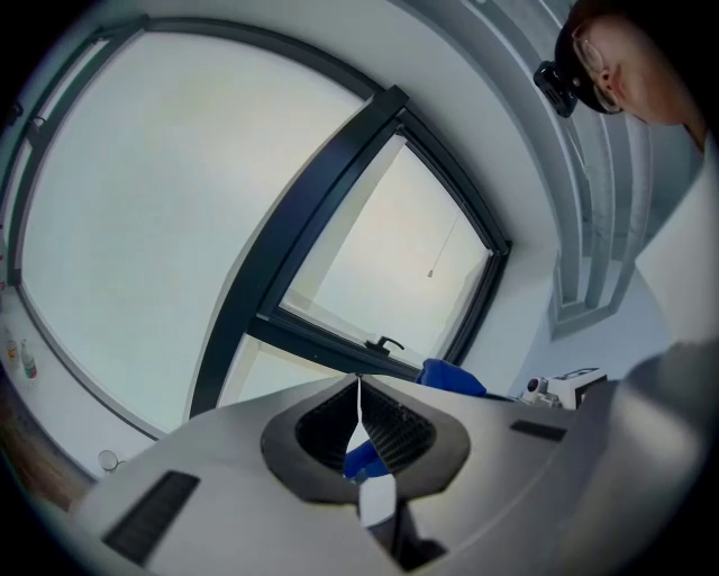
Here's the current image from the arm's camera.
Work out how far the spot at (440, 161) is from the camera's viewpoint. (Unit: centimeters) About 51.4 centimeters
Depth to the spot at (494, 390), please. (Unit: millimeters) About 530 millimeters
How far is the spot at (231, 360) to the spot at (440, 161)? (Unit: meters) About 0.936 meters
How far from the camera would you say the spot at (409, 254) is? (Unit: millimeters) About 628 millimeters
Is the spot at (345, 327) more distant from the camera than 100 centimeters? No
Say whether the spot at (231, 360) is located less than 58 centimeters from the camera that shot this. Yes
